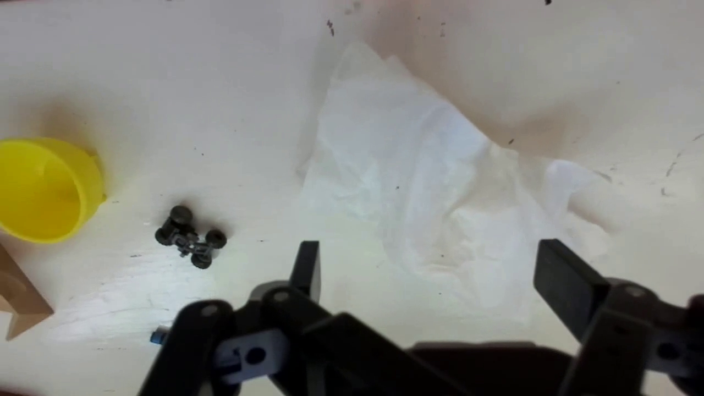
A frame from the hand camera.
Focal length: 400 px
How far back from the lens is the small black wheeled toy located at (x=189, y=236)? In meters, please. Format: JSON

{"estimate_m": 0.252}

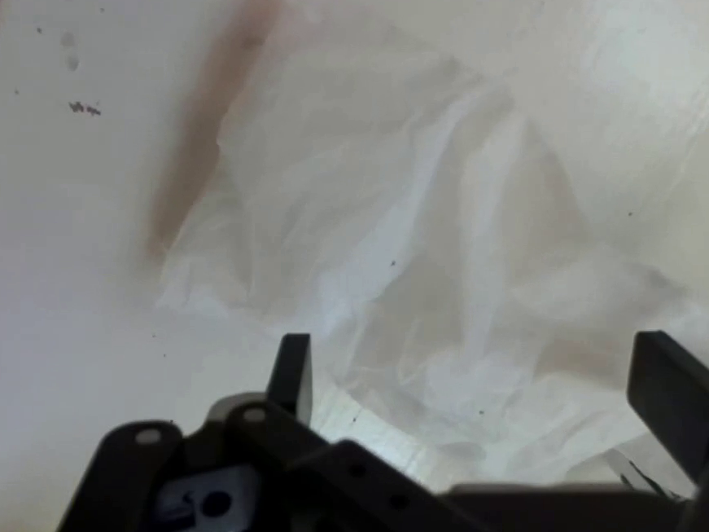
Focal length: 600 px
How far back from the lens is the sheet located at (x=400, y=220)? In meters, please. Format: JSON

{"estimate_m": 0.192}

